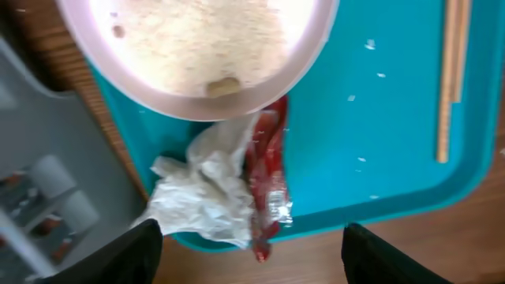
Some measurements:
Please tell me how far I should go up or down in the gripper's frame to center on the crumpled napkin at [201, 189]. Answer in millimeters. 56mm down
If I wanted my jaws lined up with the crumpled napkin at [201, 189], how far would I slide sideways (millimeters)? 42mm left
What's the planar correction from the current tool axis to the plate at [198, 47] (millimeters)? 41mm left, 52mm up
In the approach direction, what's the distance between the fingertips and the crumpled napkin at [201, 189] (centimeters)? 10.3cm
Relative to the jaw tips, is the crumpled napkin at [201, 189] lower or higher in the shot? higher
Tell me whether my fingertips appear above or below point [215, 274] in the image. above
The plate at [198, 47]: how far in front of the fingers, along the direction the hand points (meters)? 0.135m
